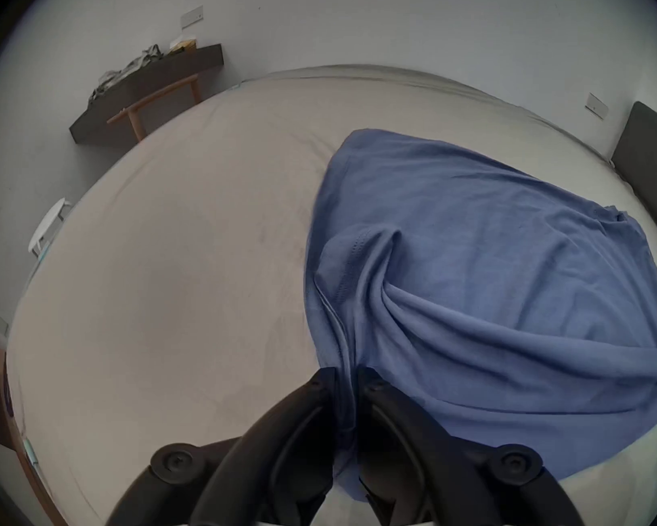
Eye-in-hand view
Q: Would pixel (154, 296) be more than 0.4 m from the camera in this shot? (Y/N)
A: N.
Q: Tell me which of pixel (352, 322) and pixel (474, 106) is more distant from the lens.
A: pixel (474, 106)
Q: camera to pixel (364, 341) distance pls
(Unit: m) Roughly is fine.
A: 0.12
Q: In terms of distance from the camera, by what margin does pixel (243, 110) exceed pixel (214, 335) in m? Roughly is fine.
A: 0.29
